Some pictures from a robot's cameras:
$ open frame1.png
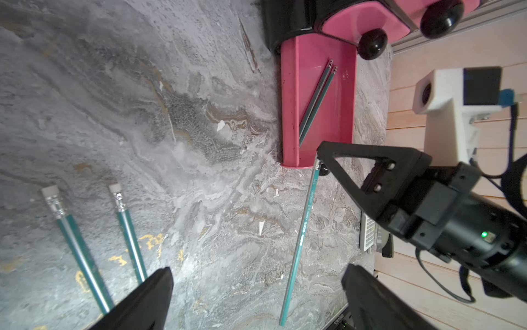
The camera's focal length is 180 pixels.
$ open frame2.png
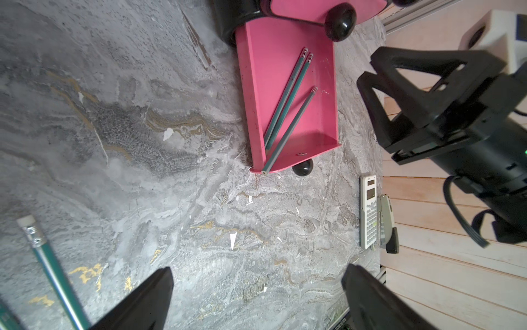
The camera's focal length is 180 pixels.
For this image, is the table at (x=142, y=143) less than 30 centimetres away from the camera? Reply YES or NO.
YES
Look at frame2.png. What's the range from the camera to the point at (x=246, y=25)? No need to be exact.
17 centimetres
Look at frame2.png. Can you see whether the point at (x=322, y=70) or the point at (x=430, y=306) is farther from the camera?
The point at (x=430, y=306)
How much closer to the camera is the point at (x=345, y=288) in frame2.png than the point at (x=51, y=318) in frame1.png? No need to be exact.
3 centimetres
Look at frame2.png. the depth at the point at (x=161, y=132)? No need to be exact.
17 centimetres
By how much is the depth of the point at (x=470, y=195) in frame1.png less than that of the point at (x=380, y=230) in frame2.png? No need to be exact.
37 centimetres
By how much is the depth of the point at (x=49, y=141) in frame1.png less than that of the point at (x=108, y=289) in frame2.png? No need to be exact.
3 centimetres
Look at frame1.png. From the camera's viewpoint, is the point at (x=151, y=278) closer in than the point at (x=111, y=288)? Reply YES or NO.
YES
